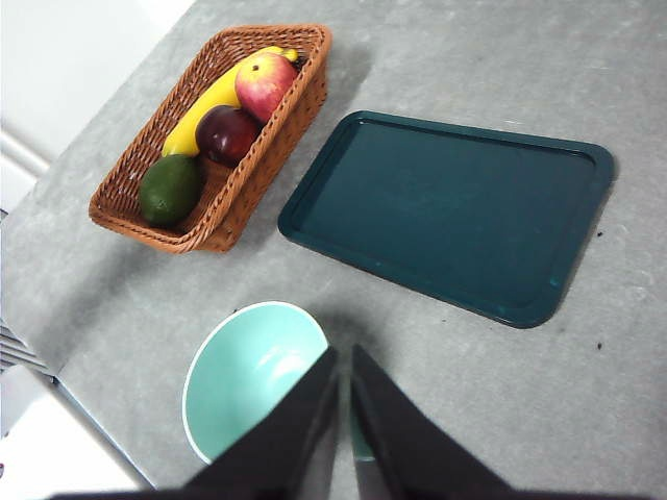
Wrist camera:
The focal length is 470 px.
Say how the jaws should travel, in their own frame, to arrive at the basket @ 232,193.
left: 0.102 m / down: 0.039 m / forward: 0.325 m
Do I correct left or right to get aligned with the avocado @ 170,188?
left
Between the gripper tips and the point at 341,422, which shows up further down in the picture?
the point at 341,422
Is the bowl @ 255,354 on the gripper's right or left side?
left
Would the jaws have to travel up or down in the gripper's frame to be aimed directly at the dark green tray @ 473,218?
down
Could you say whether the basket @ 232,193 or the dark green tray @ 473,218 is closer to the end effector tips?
dark green tray
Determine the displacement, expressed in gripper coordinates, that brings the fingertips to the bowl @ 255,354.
left: 0.071 m / down: 0.150 m / forward: 0.227 m
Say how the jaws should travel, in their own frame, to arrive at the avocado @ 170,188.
left: 0.178 m / down: 0.046 m / forward: 0.376 m
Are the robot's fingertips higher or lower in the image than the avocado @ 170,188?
lower
